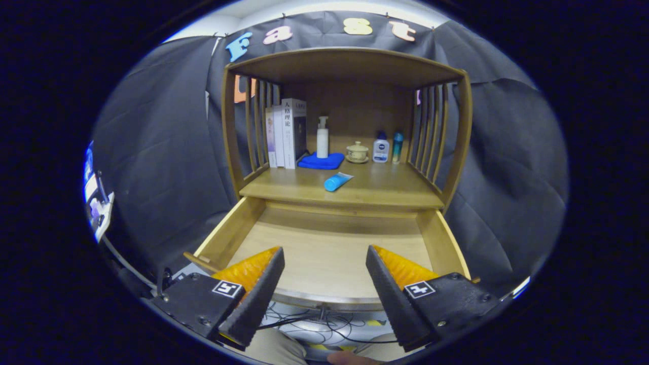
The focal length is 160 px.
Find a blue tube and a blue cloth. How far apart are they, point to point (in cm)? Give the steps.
Blue tube: pixel (341, 178), depth ≈ 41.4 cm
Blue cloth: pixel (310, 162), depth ≈ 53.6 cm
Offset across the image ≈ 11.4 cm
Depth offset = 53.6 - 41.4 = 12.2 cm
Straight-line distance = sqrt(offset across the image^2 + depth offset^2) = sqrt(11.4^2 + 12.2^2) = 16.7 cm
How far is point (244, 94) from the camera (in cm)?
77.3
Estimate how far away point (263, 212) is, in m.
0.476
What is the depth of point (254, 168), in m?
0.444
